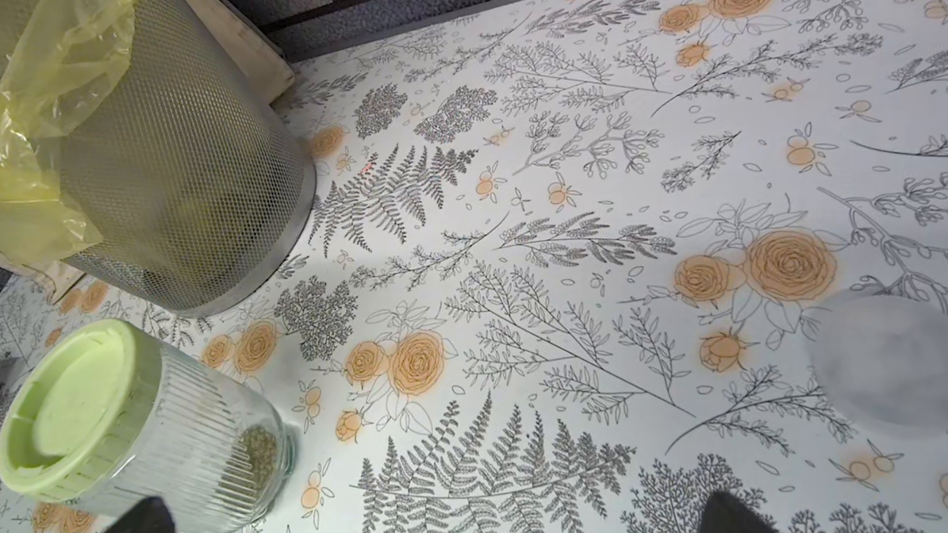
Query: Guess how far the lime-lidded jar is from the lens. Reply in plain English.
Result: Close to 24.8 cm.
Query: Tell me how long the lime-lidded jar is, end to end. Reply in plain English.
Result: Somewhere around 14.5 cm.
